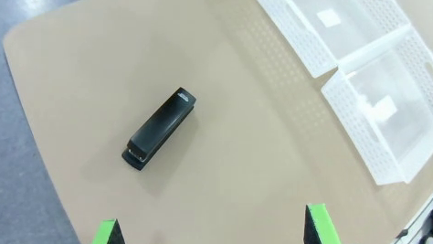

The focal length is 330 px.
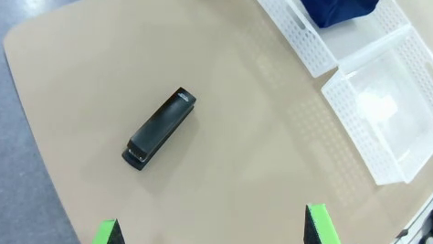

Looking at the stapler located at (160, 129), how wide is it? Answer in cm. 3.3
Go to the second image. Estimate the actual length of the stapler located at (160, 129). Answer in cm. 12.0
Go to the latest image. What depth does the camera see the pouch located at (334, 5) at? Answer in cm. 49.2
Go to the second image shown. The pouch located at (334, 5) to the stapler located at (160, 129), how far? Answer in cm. 36.5
